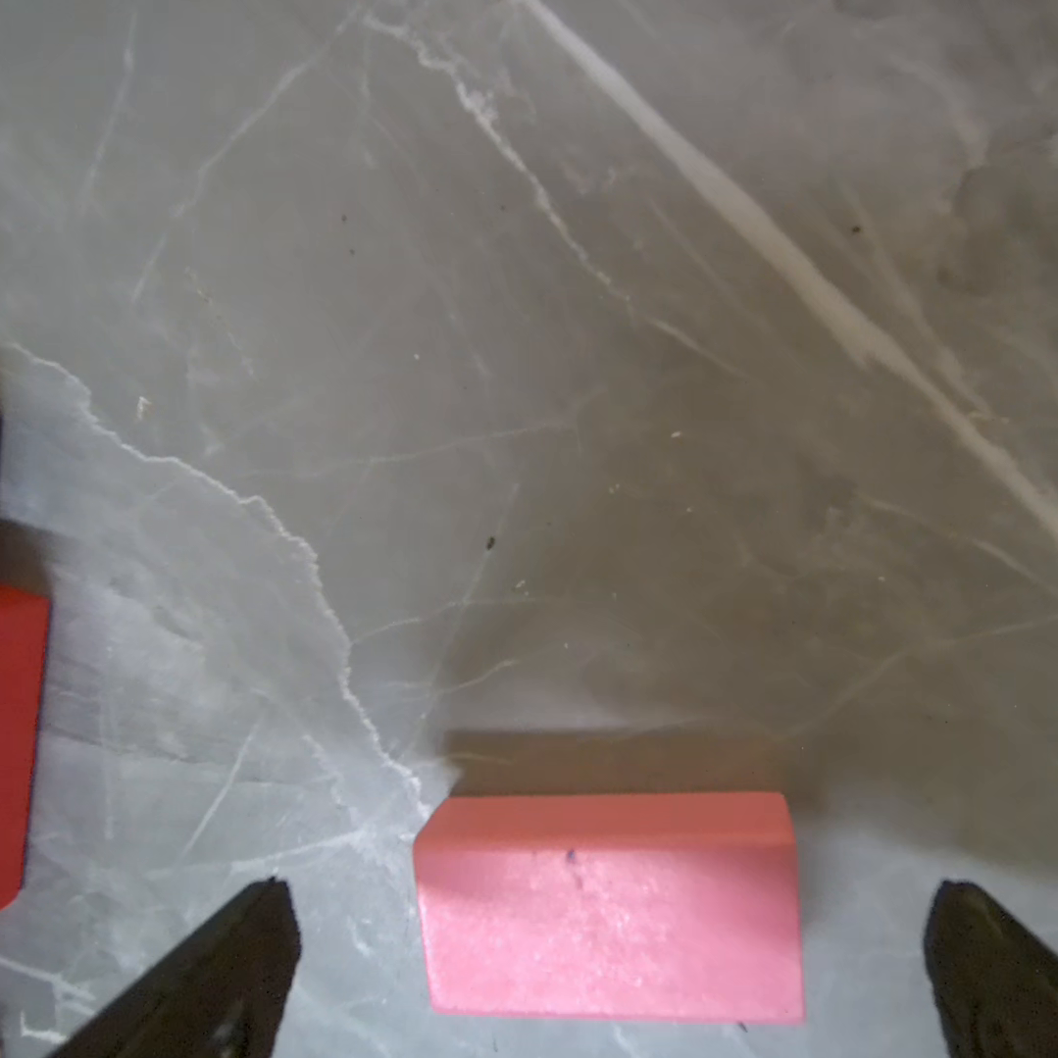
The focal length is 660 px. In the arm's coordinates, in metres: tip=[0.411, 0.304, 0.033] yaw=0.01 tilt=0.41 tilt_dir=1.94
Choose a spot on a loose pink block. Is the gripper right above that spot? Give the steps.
Loose pink block: pixel (608, 913)
Going straight down, the gripper lands at: (607, 887)
Error right in the image ≈ 0.000 m
Error up in the image ≈ -0.004 m
Image right, in the arm's axes = (cos(yaw), sin(yaw)) = (cos(0.01), sin(0.01)) = (1.000, 0.010)
Image up, in the arm's axes = (-sin(yaw), cos(yaw)) = (-0.010, 1.000)
Move = error right × image right + error up × image up = 0.000 × (1.000, 0.010) + (-0.004) × (-0.010, 1.000) = (0.000, -0.004) m
Goal = tip + move = (0.411, 0.304) + (0.000, -0.004) = (0.411, 0.300) m
Distance to move = √(0.000² + (-0.004)²) = 0.004 m
Lined up (within 0.02 m)? 0.004 < 0.02, so yes
